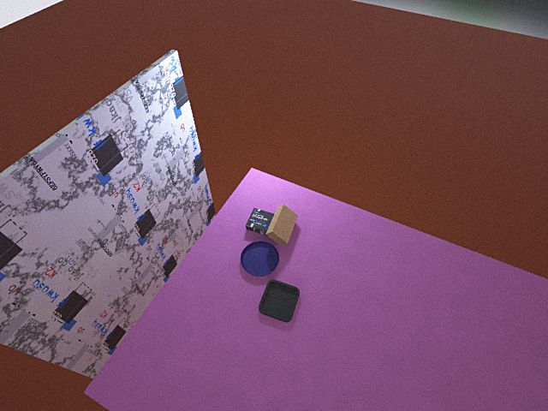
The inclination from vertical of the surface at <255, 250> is 89 degrees.
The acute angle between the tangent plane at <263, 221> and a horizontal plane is 0 degrees.
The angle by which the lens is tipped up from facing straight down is 37 degrees.
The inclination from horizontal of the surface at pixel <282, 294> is 0 degrees.
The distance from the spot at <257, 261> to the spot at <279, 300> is 15.4 cm.
